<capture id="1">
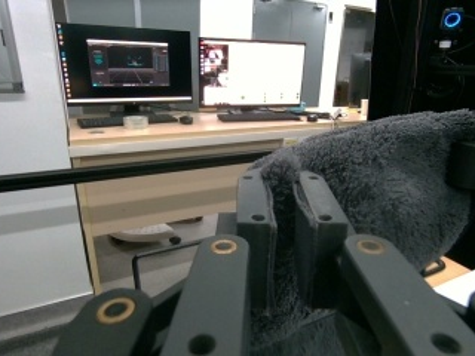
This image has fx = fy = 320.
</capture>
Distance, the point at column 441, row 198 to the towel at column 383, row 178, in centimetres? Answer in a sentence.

The 3D distance between the point at column 441, row 198 and the towel at column 383, row 178 comes to 4.1 cm.

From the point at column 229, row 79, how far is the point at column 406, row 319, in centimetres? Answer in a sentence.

The estimated distance from the point at column 406, row 319 to the point at column 229, row 79 is 179.6 cm.

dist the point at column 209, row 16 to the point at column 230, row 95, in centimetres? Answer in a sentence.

The straight-line distance between the point at column 209, row 16 and the point at column 230, row 95 is 281.2 cm.

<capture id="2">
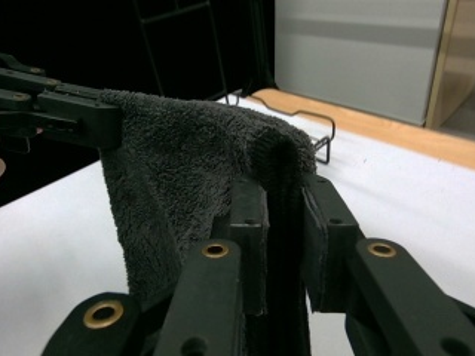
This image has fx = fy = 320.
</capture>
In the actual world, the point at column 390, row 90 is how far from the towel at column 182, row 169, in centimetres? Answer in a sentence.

The straight-line distance between the point at column 390, row 90 and the towel at column 182, row 169 is 153.3 cm.

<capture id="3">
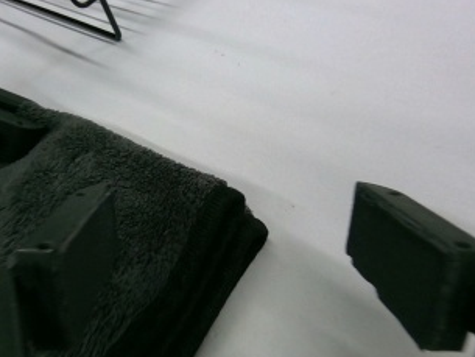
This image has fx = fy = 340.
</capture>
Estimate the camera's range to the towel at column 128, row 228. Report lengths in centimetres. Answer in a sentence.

From the viewpoint of this photo, the towel at column 128, row 228 is 12.6 cm away.

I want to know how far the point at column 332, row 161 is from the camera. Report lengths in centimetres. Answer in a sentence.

The camera sees the point at column 332, row 161 at a depth of 15.8 cm.

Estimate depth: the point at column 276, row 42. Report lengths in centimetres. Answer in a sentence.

The camera sees the point at column 276, row 42 at a depth of 21.2 cm.

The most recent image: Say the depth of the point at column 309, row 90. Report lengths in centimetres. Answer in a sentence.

Along the camera's viewing axis, the point at column 309, row 90 is 18.5 cm out.

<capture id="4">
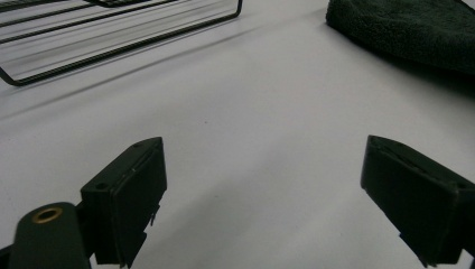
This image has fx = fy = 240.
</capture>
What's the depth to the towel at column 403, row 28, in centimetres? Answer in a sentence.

The range from the camera to the towel at column 403, row 28 is 21.1 cm.

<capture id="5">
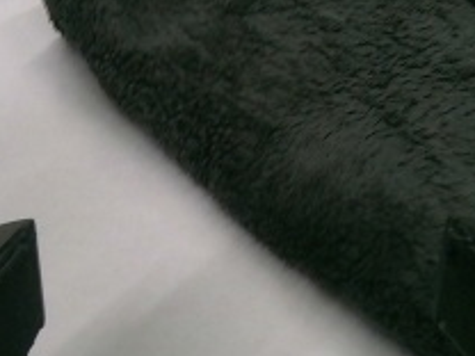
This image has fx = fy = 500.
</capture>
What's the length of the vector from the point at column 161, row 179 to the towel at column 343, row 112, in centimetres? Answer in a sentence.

The 3D distance between the point at column 161, row 179 and the towel at column 343, row 112 comes to 6.2 cm.

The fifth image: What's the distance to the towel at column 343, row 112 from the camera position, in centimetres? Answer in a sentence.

The towel at column 343, row 112 lies at roughly 16.3 cm from the camera.

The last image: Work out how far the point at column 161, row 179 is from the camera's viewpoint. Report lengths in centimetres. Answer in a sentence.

The camera's distance to the point at column 161, row 179 comes out to 15.8 cm.

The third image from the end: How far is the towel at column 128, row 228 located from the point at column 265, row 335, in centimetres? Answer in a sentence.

The distance from the towel at column 128, row 228 to the point at column 265, row 335 is 6.3 cm.

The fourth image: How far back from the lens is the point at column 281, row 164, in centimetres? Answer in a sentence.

The depth of the point at column 281, row 164 is 15.6 cm.

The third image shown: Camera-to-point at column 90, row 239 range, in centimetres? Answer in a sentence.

Relative to the camera, the point at column 90, row 239 sits at a depth of 7.4 cm.

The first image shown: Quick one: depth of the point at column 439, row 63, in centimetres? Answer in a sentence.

The distance from the camera to the point at column 439, row 63 is 136.6 cm.

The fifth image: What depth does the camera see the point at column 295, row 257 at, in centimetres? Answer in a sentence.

The camera's distance to the point at column 295, row 257 comes out to 14.9 cm.

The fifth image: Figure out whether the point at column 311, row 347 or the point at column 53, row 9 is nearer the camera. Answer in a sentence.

The point at column 53, row 9 and the point at column 311, row 347 differ in depth, and the closer of them is the point at column 311, row 347.

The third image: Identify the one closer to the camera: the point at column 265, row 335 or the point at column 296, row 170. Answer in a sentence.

The point at column 265, row 335 and the point at column 296, row 170 differ in depth, and the closer of them is the point at column 265, row 335.

